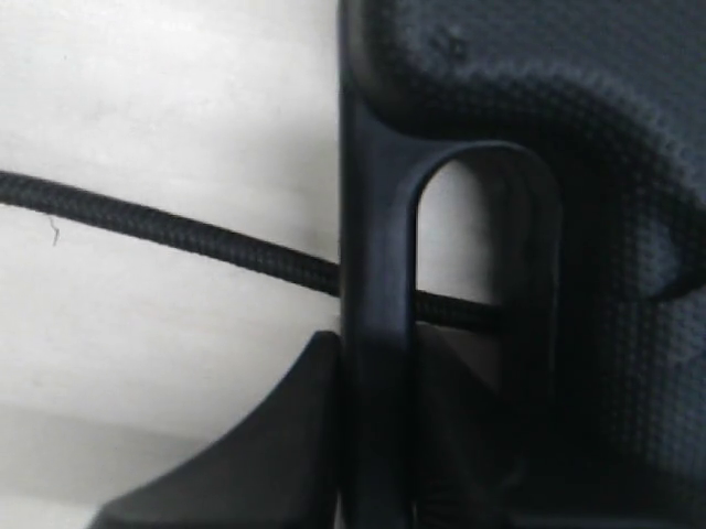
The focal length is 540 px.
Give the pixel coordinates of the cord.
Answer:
(167, 226)

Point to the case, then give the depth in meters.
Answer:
[596, 132], 0.079 meters

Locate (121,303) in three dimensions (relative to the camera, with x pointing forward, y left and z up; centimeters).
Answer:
(12.1, 5.1, -1.4)

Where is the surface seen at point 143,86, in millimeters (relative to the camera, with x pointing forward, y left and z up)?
(116, 44, 33)

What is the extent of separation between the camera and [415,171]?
3.68 inches

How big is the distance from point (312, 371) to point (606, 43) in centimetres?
6.8

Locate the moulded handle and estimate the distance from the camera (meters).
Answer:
(375,220), 0.094 meters

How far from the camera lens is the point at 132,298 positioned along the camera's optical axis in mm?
121

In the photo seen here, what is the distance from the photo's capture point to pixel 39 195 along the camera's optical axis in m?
0.115

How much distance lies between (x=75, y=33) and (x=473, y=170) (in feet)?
0.292

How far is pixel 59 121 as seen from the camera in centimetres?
11.5

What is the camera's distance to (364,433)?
10.0 cm

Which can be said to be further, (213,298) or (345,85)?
(213,298)

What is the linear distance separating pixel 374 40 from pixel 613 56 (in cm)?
3.4

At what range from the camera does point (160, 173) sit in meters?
0.118

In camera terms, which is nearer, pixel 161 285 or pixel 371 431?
pixel 371 431

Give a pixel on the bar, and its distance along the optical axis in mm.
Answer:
(381, 343), 98 mm

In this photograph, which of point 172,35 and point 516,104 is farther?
point 172,35

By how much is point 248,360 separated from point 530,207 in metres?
0.070

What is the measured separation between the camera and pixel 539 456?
0.218 feet

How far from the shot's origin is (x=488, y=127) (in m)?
0.082
